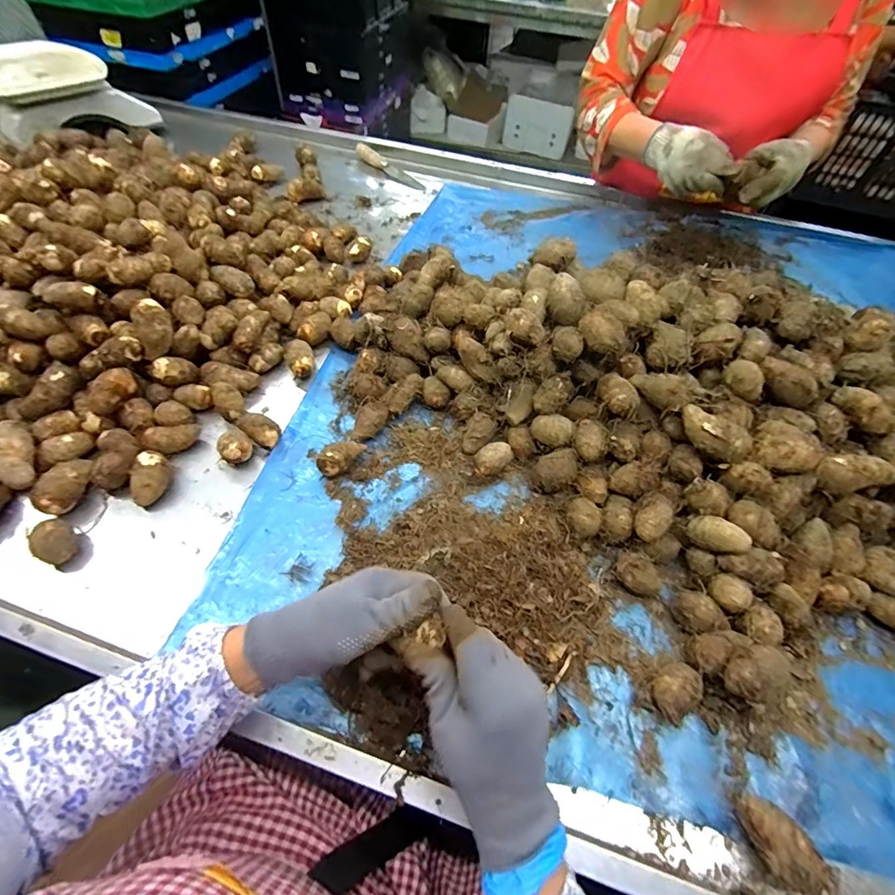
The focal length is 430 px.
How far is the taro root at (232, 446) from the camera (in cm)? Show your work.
Edges: (220, 434), (247, 460)
True span ~ 4.5 cm
Span in the image = sqrt((247 - 220)**2 + (460 - 434)**2) = 37 px
Distance from the camera = focal length * true span / span in the image = 430 * 4.5 / 37 = 52.3 cm
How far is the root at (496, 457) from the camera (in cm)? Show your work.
Edges: (474, 457), (514, 457)
True span ~ 4.8 cm
Span in the image = 514 - 474 = 40 px
Distance from the camera = focal length * true span / span in the image = 430 * 4.8 / 40 = 51.6 cm
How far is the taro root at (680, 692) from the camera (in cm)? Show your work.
Edges: (696, 670), (657, 709)
True span ~ 4.9 cm
Span in the image = sqrt((696 - 657)**2 + (709 - 670)**2) = 55 px
Distance from the camera = focal length * true span / span in the image = 430 * 4.9 / 55 = 38.3 cm
